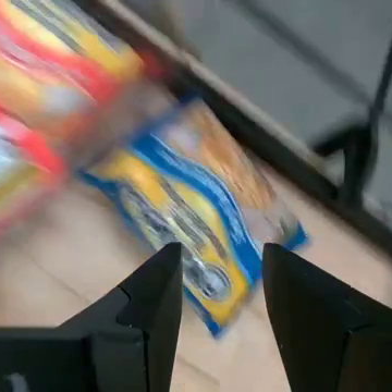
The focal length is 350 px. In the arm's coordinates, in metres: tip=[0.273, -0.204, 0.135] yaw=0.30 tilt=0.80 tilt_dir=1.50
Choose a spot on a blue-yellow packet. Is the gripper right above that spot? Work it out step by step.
Blue-yellow packet: at (191, 222)
Spot straight below the gripper: (148, 291)
Gap right in the picture: about 0.024 m
Gap up in the picture: about 0.042 m
Picture right, in the arm's axes = (cos(yaw), sin(yaw)) = (cos(0.30), sin(0.30)) = (0.955, 0.296)
Picture up, in the arm's axes = (-sin(yaw), cos(yaw)) = (-0.296, 0.955)
Move = gap right * picture right + gap up * picture up = 0.024 * (0.955, 0.296) + 0.042 * (-0.296, 0.955) = (0.010, 0.047) m
New position = tip + move = (0.273, -0.204) + (0.010, 0.047) = (0.283, -0.157) m
Length of the move = sqrt(0.010^2 + 0.047^2) = 0.048 m
Lined up (within 0.02 m)? 0.048 >= 0.02, so no
